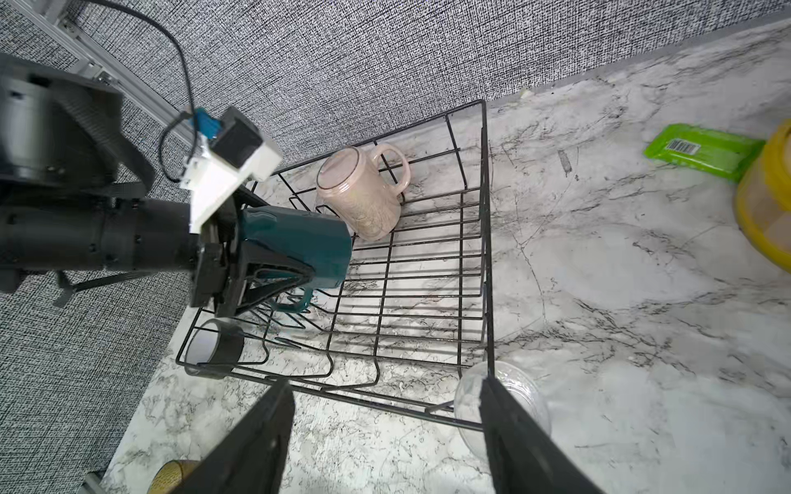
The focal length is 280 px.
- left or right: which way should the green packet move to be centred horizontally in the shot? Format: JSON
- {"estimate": "left"}
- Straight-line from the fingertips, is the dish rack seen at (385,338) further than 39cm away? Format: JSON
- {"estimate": false}
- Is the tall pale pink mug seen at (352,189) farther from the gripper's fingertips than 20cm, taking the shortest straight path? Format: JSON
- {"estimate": true}
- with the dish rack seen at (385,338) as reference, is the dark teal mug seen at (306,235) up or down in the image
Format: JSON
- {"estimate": "up"}
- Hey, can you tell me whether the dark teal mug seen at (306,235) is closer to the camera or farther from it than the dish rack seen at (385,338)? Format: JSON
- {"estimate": "closer"}
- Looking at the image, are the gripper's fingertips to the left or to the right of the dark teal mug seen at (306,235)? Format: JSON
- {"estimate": "right"}
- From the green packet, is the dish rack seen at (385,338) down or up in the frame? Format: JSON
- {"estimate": "down"}
